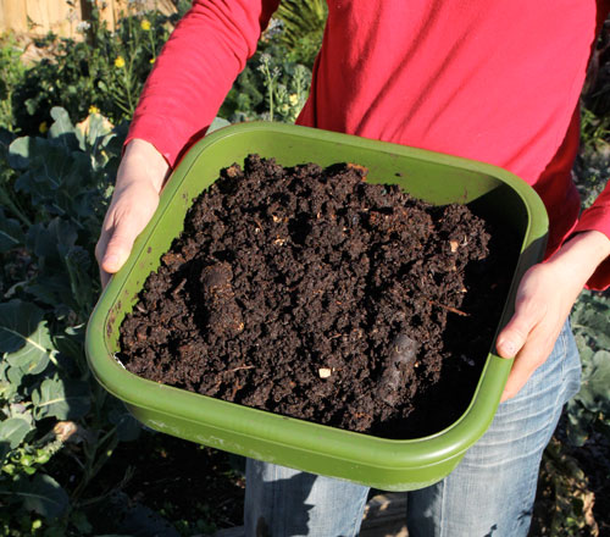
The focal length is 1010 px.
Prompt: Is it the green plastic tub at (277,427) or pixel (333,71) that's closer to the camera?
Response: I'd say the green plastic tub at (277,427).

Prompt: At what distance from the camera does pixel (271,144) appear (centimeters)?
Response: 112.1 cm.

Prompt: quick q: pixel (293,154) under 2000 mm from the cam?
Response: Yep.

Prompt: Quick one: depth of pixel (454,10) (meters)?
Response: It's about 1.041 m away.

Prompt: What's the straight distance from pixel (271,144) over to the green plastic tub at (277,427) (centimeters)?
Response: It comes to 38.0 cm.

